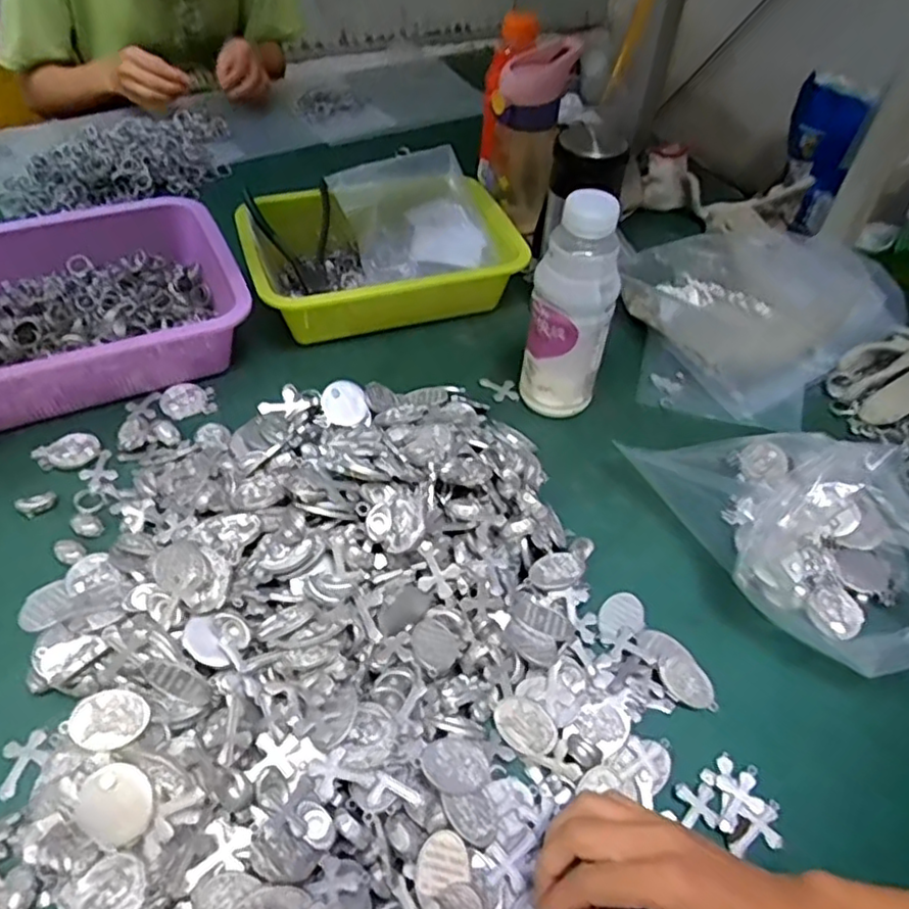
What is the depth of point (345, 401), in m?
0.570
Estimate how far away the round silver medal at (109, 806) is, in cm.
35.4
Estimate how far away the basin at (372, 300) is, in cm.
71.1
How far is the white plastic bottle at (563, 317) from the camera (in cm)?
57.3
